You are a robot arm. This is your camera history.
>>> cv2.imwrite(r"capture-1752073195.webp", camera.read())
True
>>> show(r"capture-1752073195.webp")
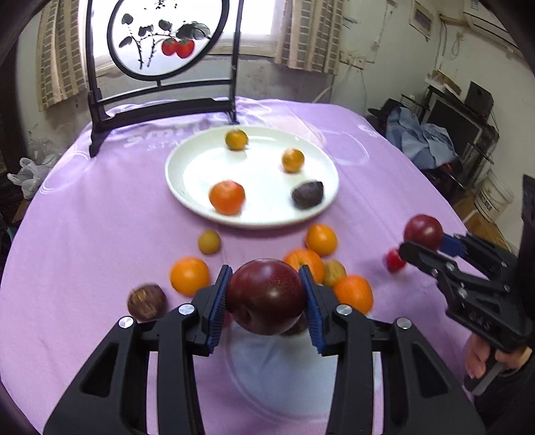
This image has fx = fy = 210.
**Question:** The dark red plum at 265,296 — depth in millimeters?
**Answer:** Roughly 87 mm.

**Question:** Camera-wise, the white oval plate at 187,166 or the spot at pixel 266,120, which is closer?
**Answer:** That's the white oval plate at 187,166.

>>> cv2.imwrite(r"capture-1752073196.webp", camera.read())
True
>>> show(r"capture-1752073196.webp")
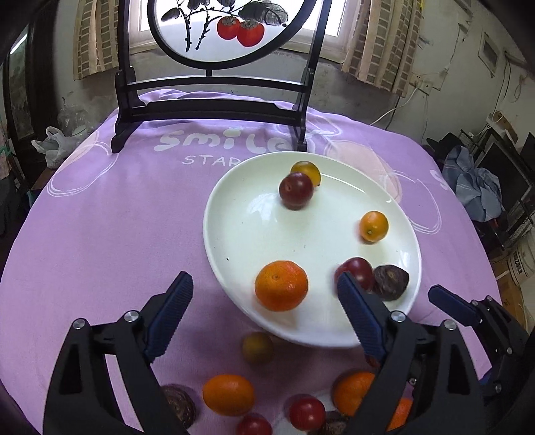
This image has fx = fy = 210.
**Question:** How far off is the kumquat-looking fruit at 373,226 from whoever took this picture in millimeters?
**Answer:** That's 212 mm.

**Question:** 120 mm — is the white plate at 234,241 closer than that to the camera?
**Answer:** no

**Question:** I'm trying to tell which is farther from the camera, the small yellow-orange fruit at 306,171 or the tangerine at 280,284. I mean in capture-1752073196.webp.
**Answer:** The more distant is the small yellow-orange fruit.

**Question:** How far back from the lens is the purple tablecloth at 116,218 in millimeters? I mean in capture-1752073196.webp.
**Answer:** Maybe 205 mm.

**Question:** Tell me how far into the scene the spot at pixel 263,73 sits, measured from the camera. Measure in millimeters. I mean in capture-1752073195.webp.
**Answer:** The spot at pixel 263,73 sits about 880 mm away.

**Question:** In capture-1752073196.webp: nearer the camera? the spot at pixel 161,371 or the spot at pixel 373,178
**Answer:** The spot at pixel 161,371 is in front.

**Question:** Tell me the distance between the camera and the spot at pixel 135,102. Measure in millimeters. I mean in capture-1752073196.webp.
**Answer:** 307 mm from the camera.

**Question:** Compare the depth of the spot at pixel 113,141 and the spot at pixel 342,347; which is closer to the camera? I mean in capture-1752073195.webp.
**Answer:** The spot at pixel 342,347 is closer.

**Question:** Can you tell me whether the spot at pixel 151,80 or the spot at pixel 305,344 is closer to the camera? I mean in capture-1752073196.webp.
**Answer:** The spot at pixel 305,344 is nearer.

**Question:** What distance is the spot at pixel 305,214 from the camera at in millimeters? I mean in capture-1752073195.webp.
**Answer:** It's 223 mm away.

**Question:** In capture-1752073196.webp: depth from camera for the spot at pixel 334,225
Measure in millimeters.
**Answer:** Its depth is about 244 mm.

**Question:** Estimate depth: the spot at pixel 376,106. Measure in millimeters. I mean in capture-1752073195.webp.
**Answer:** Roughly 1105 mm from the viewpoint.

